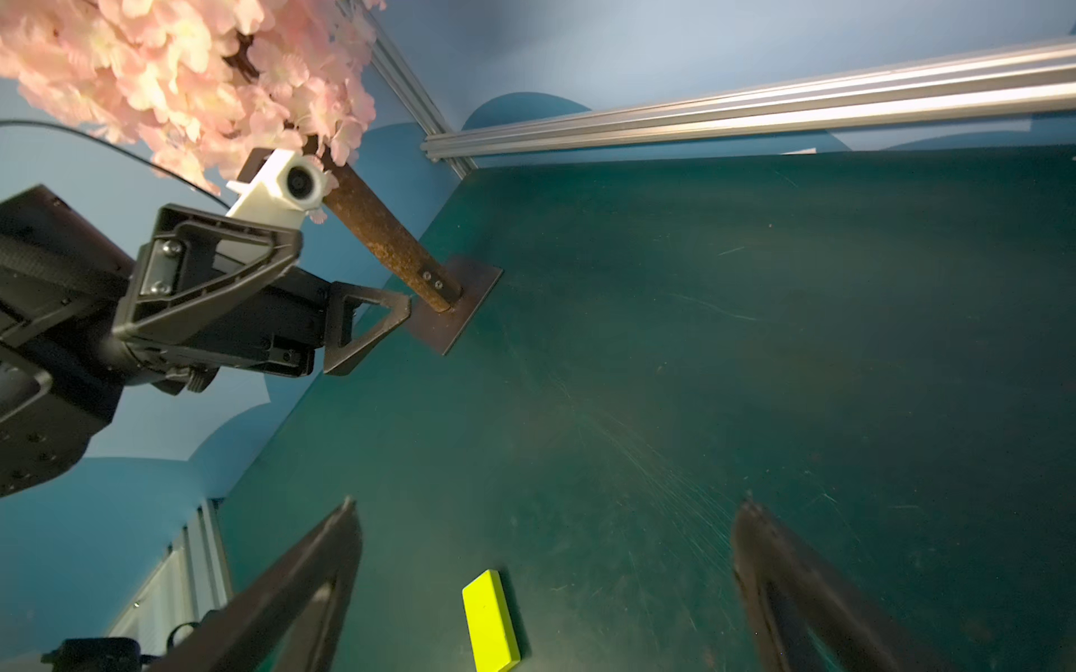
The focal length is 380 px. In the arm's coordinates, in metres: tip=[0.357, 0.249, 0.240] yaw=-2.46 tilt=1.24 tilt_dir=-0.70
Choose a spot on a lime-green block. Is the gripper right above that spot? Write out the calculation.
Lime-green block: pixel (490, 622)
Spot straight below the gripper: (709, 627)
Offset right in the image ≈ -0.161 m
Offset up in the image ≈ 0.007 m
Image right, in the arm's axes = (cos(yaw), sin(yaw)) = (cos(-2.46), sin(-2.46)) = (-0.777, -0.630)
Image up, in the arm's axes = (-sin(yaw), cos(yaw)) = (0.630, -0.777)
Move = offset right × image right + offset up × image up = -0.161 × (-0.777, -0.630) + 0.007 × (0.630, -0.777) = (0.130, 0.096) m
Target = tip + move = (0.357, 0.249) + (0.130, 0.096) = (0.487, 0.345) m
Distance to move = √(0.130² + 0.096²) = 0.162 m
Lined up (within 0.02 m)? 0.162 ≥ 0.02, so no
